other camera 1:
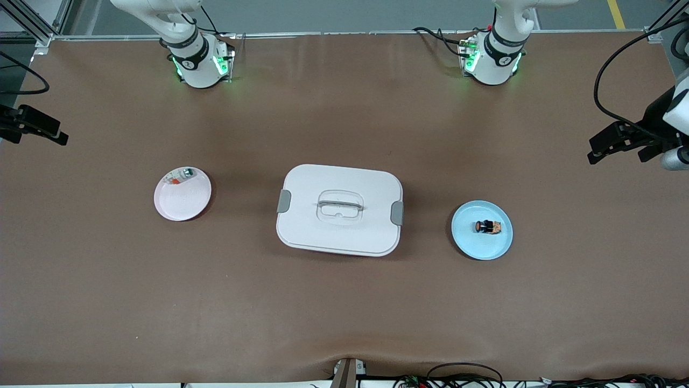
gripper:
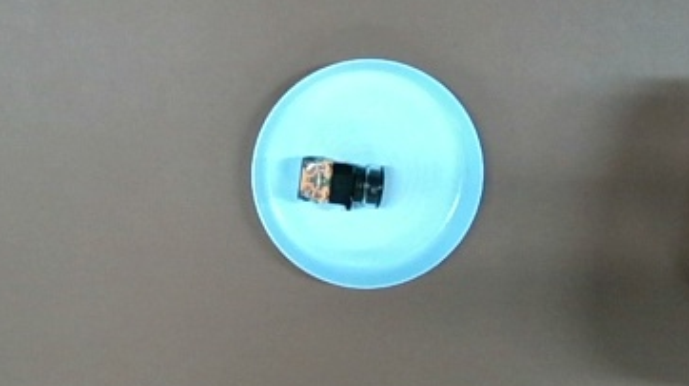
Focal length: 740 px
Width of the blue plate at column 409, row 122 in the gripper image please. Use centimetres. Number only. 18.6
